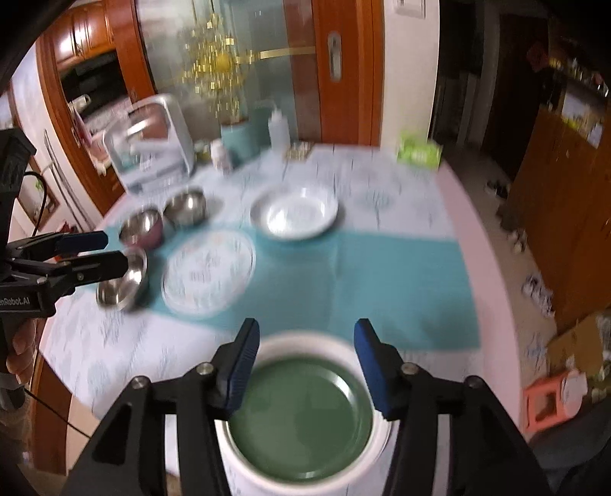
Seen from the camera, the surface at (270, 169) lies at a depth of 61.5cm.
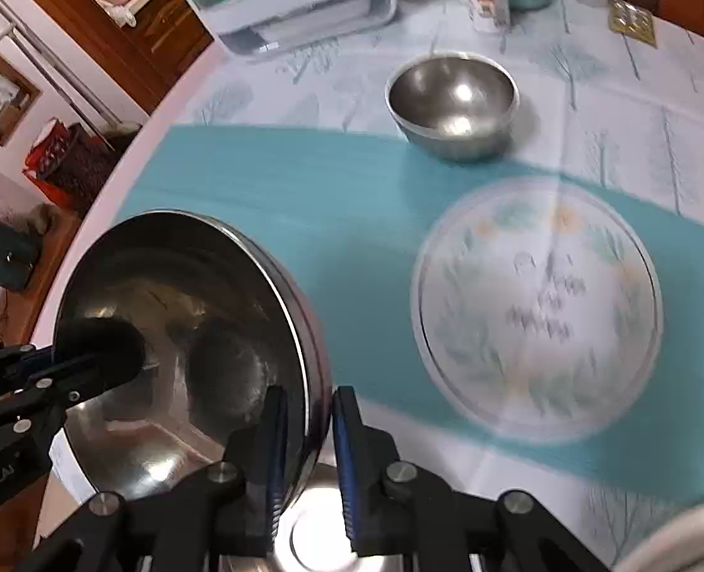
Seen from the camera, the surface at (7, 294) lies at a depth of 112.8cm.
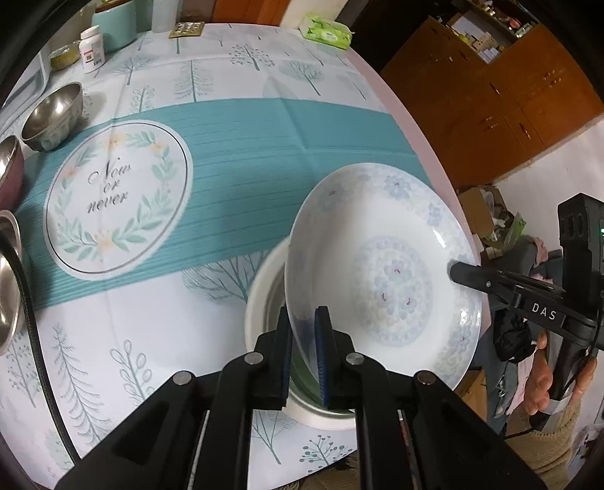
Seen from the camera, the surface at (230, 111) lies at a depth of 26.0cm.
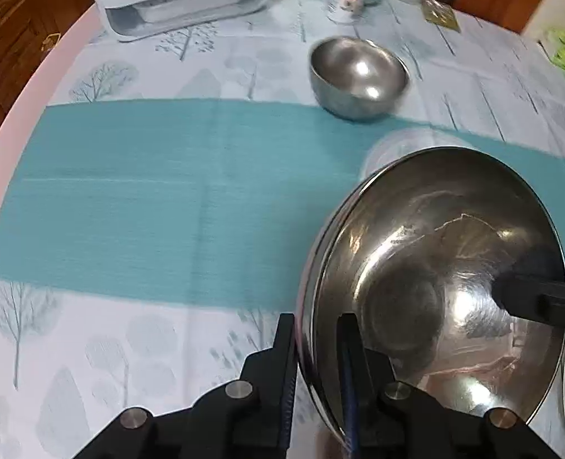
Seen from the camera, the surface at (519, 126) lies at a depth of 40.2cm.
